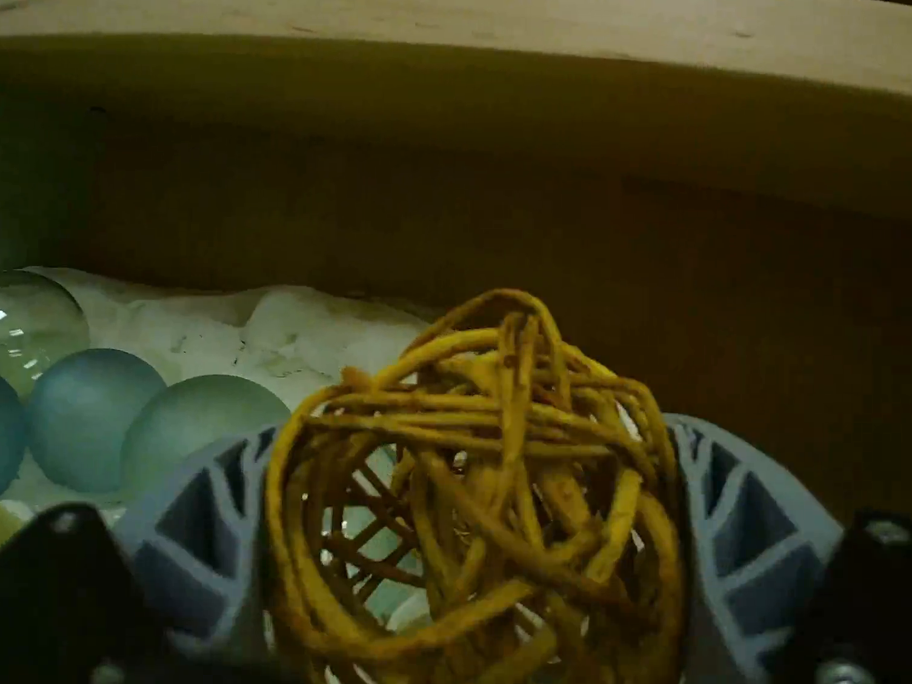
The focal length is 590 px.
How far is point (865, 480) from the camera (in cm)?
38.9
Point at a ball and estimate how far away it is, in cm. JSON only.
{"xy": [82, 407], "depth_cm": 33.2}
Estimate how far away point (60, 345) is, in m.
0.396
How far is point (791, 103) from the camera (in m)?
0.189
